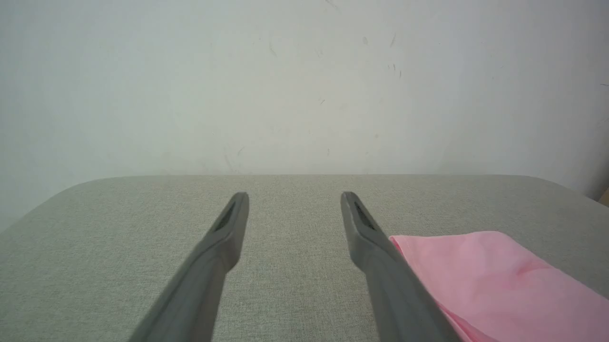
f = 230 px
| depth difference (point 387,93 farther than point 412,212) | 23.3 cm |
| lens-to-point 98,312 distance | 19.8 cm |
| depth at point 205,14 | 44.9 cm |
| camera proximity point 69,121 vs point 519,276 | Point 519,276 |
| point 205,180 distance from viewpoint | 42.2 cm |
